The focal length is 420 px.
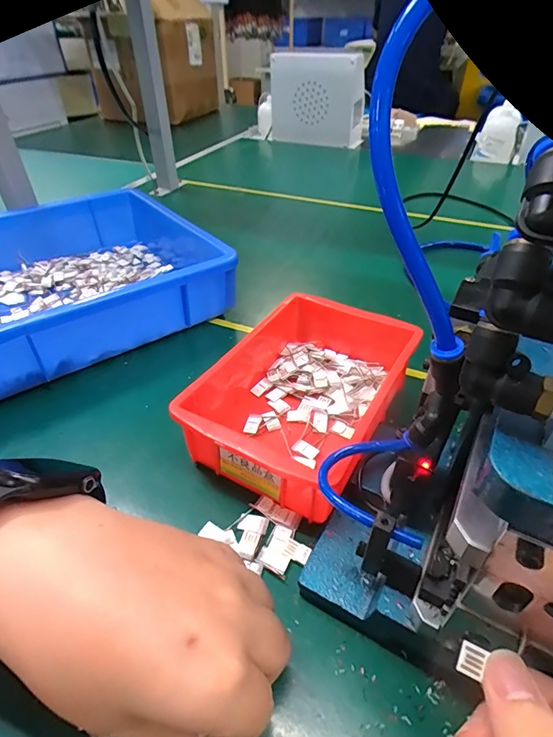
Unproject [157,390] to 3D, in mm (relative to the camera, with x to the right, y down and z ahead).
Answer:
(-114, 21, 404)

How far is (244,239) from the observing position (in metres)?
0.641

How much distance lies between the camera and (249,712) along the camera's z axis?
0.540 ft

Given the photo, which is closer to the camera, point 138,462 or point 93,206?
point 138,462

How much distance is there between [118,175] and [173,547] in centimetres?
96.9

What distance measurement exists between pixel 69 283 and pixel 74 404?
0.713ft

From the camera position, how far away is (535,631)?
175 mm

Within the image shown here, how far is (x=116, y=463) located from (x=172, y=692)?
0.204 m

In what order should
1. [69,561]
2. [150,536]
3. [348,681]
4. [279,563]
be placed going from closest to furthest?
[69,561], [150,536], [348,681], [279,563]

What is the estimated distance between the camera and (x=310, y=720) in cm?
21.4

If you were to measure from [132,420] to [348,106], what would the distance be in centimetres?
105.8

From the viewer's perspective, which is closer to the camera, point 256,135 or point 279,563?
point 279,563

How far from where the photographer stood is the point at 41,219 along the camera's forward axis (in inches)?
21.47

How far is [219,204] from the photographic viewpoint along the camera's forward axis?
81.3cm

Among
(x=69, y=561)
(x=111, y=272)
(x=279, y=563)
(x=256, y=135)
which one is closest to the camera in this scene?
(x=69, y=561)

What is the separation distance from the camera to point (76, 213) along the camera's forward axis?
57.2 cm

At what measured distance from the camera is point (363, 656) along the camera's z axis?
0.236 m

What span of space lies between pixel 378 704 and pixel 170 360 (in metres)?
0.327

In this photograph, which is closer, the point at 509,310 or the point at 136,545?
the point at 509,310

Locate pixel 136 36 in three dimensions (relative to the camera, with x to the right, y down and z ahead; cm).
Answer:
(-24.3, -57.6, 73.1)

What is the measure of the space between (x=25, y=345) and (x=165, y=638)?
0.290m

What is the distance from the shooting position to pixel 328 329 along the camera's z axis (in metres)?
0.434

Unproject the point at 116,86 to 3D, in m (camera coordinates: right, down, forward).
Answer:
(-0.310, -0.548, 0.819)
